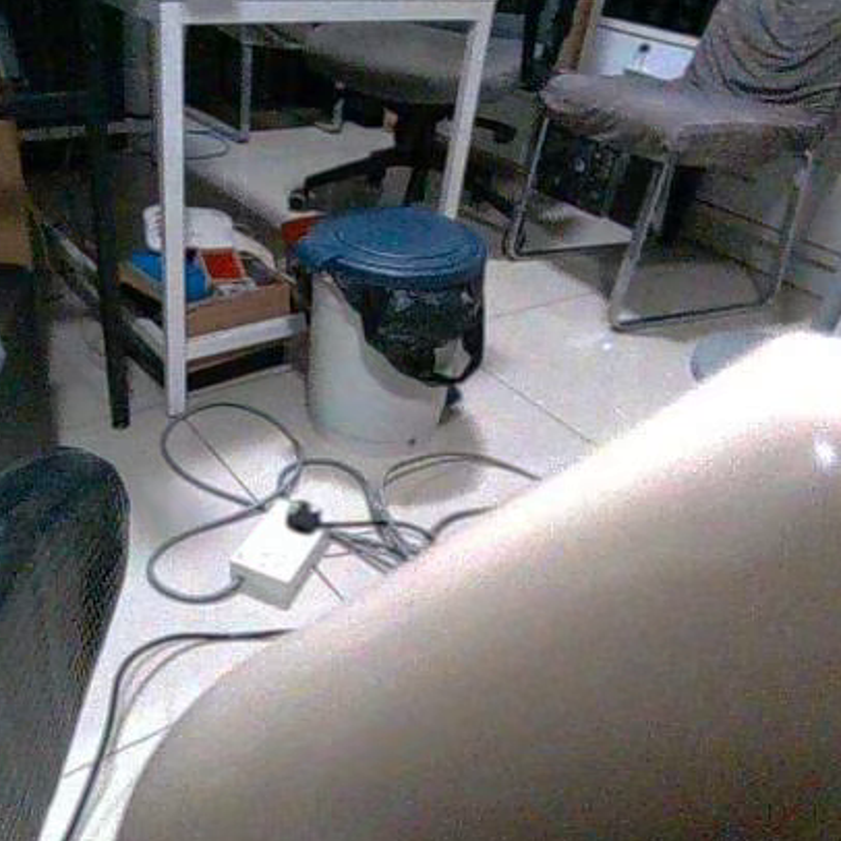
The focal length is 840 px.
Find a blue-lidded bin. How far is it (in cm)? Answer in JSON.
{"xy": [398, 272], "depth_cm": 106.6}
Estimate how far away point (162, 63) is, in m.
0.99
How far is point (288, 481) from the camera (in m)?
1.14
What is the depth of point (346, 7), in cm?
110.2
